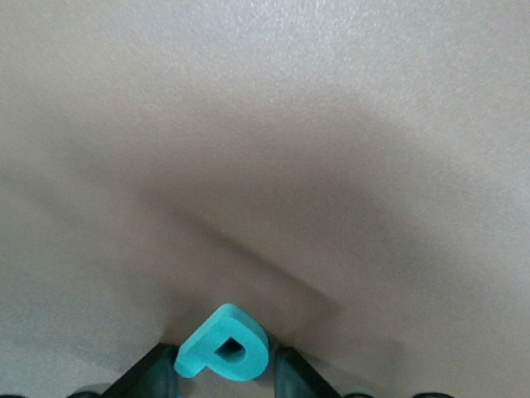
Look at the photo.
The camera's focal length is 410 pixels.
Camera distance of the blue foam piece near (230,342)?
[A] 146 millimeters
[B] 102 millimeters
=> [A]
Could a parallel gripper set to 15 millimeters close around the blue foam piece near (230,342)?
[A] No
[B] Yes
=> [A]
